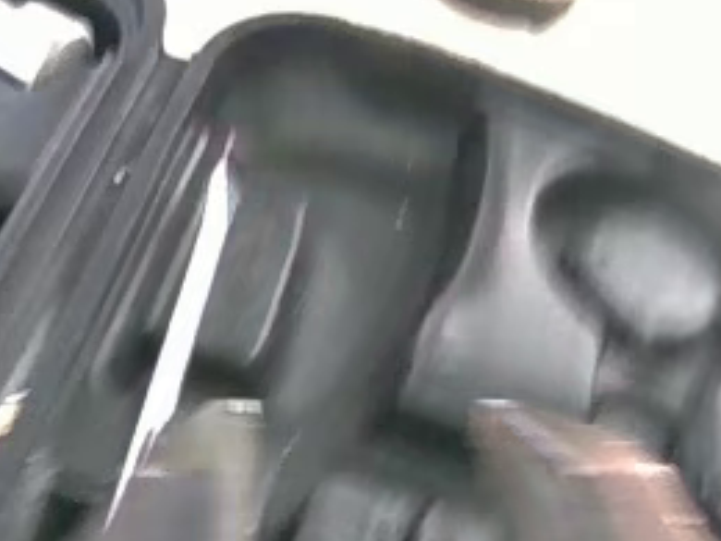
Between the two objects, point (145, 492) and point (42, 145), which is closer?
point (145, 492)

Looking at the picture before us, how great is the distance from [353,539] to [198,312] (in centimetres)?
4.6

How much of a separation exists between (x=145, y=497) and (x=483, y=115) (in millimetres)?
155

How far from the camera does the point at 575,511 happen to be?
0.073 m

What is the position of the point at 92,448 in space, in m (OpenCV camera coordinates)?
(-0.040, 0.027, 0.159)

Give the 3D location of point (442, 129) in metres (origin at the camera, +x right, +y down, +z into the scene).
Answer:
(0.016, -0.028, 0.222)

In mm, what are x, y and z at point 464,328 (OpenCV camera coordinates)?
(18, 10, 191)

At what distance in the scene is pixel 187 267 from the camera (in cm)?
18.5

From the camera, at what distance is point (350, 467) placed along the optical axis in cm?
17.3

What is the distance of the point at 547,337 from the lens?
197mm

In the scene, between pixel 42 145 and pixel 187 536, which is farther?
pixel 42 145

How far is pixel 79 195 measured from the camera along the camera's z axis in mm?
181

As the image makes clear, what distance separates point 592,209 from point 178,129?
0.273ft

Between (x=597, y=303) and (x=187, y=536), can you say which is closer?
(x=187, y=536)

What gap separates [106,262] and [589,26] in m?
0.160

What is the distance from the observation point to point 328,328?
188mm

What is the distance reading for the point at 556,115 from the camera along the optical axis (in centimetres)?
22.4

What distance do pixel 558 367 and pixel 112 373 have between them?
0.257 feet

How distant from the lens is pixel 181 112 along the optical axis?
19.9 centimetres

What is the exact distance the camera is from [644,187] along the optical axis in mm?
226
